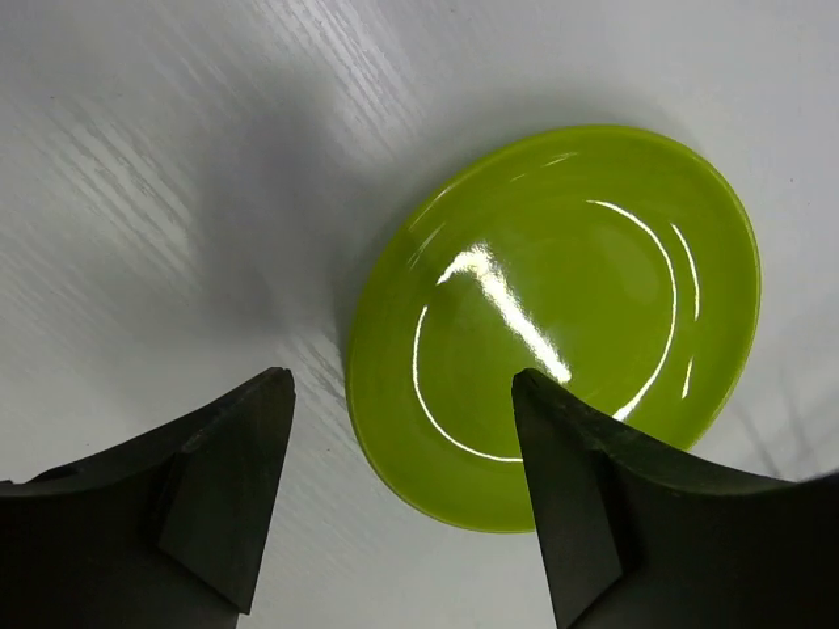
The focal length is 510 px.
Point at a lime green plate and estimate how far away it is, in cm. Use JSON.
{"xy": [586, 256], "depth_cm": 17.0}
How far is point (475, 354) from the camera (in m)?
0.174
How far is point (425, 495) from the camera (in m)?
0.183
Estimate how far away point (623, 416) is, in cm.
20.0
